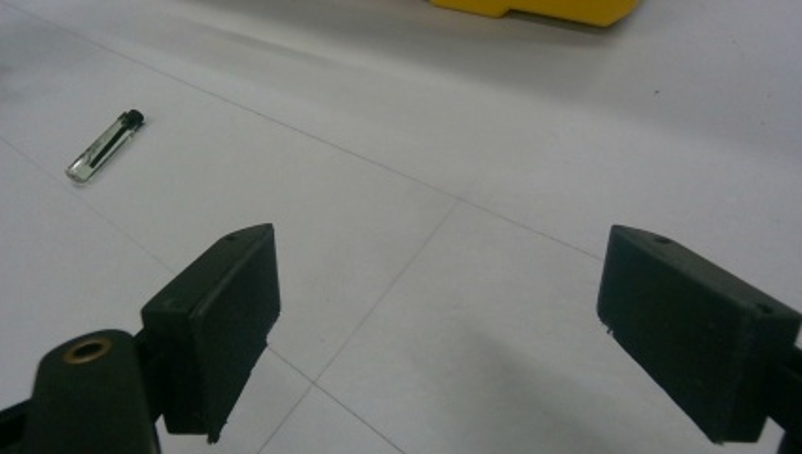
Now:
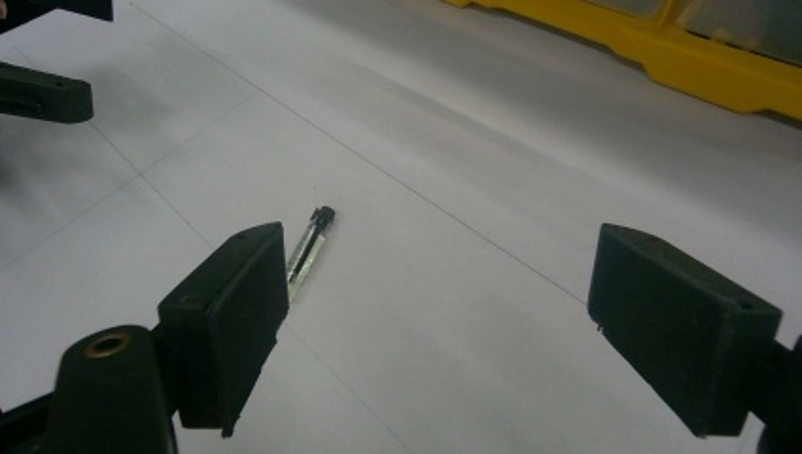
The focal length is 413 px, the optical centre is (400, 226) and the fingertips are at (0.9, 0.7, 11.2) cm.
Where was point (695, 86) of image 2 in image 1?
[459, 1]
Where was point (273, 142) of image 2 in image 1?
[105, 80]
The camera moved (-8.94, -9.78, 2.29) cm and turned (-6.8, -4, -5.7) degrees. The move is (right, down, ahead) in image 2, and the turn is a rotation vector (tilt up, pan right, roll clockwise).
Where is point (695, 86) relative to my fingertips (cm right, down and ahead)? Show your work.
Match in image 1: (459, 1)
Lens distortion: small
With the camera's turn undone = (459, 1) rotated by (6.8, 4, 5.7) degrees = (521, -62)
Shift in x = 521 - 695 = -174 px
Pixels from centre = 521 - 400 = 121 px
Depth = (focal length * move right - pixels from centre * move ahead) / shift = (413 * (-8.94) - 121 * 2.29) / (-174) = (-3692.22 - 277.09) / (-174) = -3969.31 / (-174) = 22.8 cm
Right of the camera ~ 16.5 cm
Down from the camera ~ -7.9 cm
Offset = (right, down, depth) - fingertips = (16.5, -7.9, 22.8) - (0.9, 0.7, 11.2) = (15.6, -8.6, 11.6) cm
Would the fingertips close on that exact spot? no
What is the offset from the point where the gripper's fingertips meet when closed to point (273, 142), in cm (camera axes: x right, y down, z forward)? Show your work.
Match in image 1: (105, 80)
Lens distortion: small
With the camera's turn undone = (105, 80) rotated by (6.8, 4, 5.7) degrees = (150, 2)
Shift in y = 2 - 142 = -140 px
Pixels from centre = 2 - 226 = -224 px
Depth = (focal length * move down - pixels from centre * move ahead) / shift = (413 * (-9.78) - (-224) * 2.29) / (-140) = (-4039.14 - (-512.96)) / (-140) = -3526.18 / (-140) = 25.2 cm
Right of the camera = (x - centre x) * depth / focal length = (273 - 400) * 25.2 / 413 = -7.7 cm
Down from the camera = (y - centre y) * depth / focal length = (142 - 226) * 25.2 / 413 = -5.1 cm
Offset = (right, down, depth) - fingertips = (-7.7, -5.1, 25.2) - (0.9, 0.7, 11.2) = (-8.6, -5.8, 14.0) cm
Would the fingertips close on that exact spot? no
